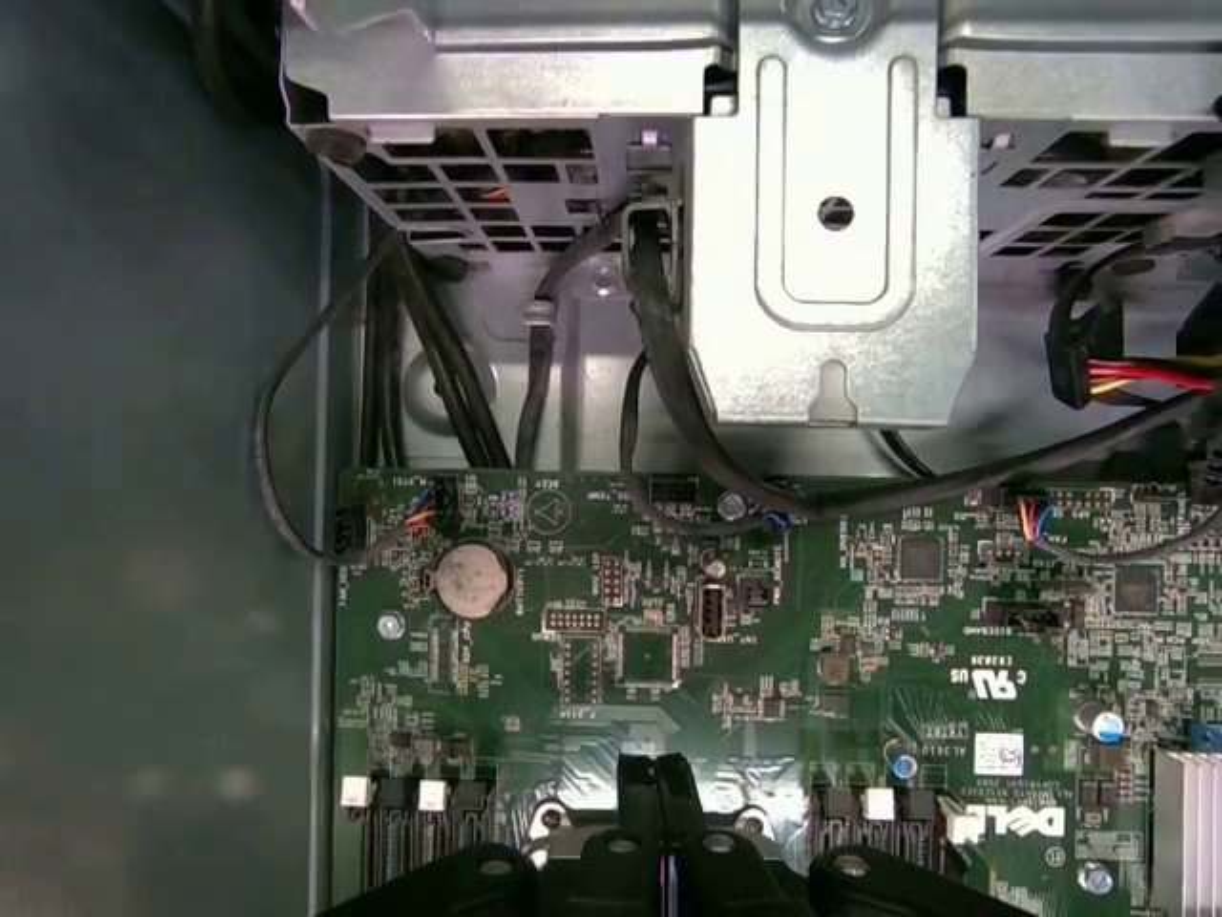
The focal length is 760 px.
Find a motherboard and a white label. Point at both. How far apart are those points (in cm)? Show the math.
Motherboard: pixel (936, 692), depth ≈ 20.6 cm
White label: pixel (999, 749), depth ≈ 20.5 cm
Offset across the image ≈ 2.3 cm
Depth offset = 20.6 − 20.5 = 0.1 cm
Total distance = √(offset across the image² + depth offset²) = √(2.3² + 0.1²) = 2.3 cm
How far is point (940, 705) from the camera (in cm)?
20.6
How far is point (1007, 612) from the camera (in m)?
0.20
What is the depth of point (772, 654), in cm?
20.8
